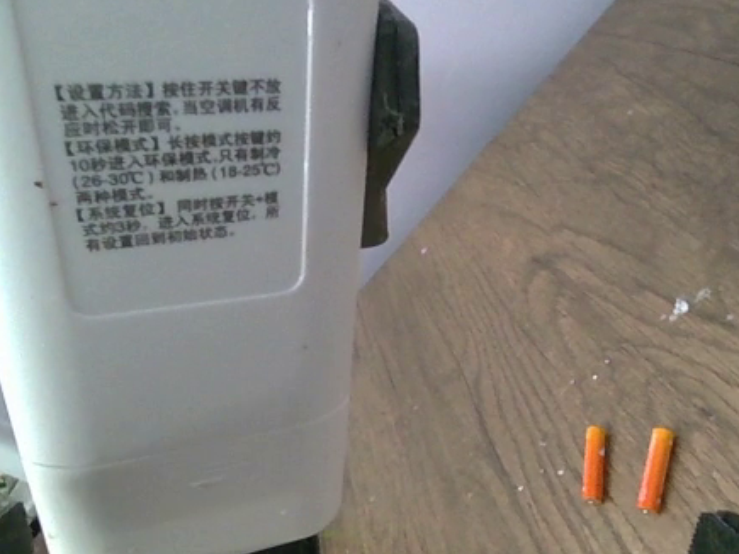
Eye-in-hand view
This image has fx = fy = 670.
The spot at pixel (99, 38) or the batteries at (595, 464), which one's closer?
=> The spot at pixel (99, 38)
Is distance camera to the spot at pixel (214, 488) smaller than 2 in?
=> No
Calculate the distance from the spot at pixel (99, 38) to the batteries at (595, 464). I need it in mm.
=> 343 mm
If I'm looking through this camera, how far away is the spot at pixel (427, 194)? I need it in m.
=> 0.763 m
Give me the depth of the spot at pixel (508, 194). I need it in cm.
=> 59.6 cm
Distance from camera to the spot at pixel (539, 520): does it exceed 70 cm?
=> No
